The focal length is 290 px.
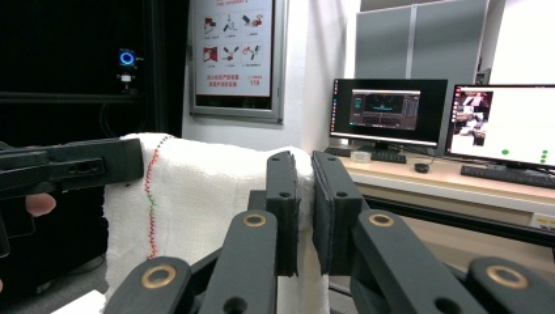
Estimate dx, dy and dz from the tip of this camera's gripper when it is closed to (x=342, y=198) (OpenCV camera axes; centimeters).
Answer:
(0.9, 0.5, -3.5)

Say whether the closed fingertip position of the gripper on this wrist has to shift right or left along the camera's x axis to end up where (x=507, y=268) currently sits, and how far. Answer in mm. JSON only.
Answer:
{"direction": "right", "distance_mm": 35}

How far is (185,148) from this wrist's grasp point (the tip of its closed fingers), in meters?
0.081

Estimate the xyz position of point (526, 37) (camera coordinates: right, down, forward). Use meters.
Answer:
(1.962, -0.939, 2.222)

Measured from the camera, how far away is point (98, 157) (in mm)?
151

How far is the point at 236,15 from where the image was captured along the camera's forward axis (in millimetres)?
1476

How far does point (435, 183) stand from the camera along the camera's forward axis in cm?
117.4

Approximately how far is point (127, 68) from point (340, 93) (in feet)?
3.889

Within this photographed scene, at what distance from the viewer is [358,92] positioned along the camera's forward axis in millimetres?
1683

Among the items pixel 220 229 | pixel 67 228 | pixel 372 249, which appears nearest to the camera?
pixel 372 249

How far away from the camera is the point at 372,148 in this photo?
1.766 meters

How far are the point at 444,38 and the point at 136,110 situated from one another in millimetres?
1757

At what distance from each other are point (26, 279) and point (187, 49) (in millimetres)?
1410

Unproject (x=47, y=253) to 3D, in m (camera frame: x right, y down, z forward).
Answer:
(-1.123, 0.474, 1.384)

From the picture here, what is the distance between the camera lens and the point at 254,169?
0.132 meters

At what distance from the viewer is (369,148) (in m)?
1.769

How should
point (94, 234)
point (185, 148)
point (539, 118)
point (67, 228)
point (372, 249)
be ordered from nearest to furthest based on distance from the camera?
1. point (372, 249)
2. point (185, 148)
3. point (539, 118)
4. point (67, 228)
5. point (94, 234)

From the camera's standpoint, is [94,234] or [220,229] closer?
[220,229]

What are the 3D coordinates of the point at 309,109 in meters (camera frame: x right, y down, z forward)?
(0.169, -0.246, 1.479)

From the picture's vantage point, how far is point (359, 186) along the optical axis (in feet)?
4.363

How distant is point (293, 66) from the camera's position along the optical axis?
1.384 metres

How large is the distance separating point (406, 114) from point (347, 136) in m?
0.358

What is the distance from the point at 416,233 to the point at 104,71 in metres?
1.655

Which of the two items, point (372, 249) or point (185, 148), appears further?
point (185, 148)

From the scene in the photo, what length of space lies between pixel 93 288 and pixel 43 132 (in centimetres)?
85.3

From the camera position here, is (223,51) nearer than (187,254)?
No

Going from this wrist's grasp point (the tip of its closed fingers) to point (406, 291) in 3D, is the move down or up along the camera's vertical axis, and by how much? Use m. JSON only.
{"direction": "down", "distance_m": 0.017}
